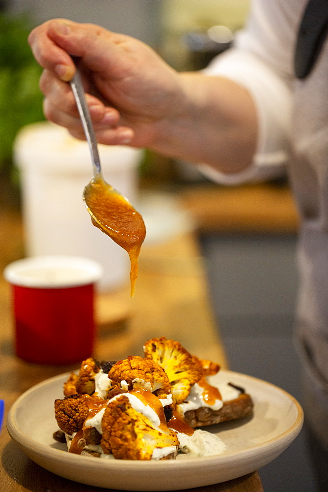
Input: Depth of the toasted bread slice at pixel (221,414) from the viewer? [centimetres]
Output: Roughly 62.3 centimetres
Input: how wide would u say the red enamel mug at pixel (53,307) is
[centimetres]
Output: Roughly 7.3 centimetres
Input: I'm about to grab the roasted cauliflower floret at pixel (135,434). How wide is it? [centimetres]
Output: Roughly 5.0 centimetres
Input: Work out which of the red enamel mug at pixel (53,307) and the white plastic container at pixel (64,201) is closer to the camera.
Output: The red enamel mug
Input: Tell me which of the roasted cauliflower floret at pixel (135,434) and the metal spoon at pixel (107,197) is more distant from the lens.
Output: The metal spoon
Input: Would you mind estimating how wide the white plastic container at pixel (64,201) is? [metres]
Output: Roughly 0.138 metres
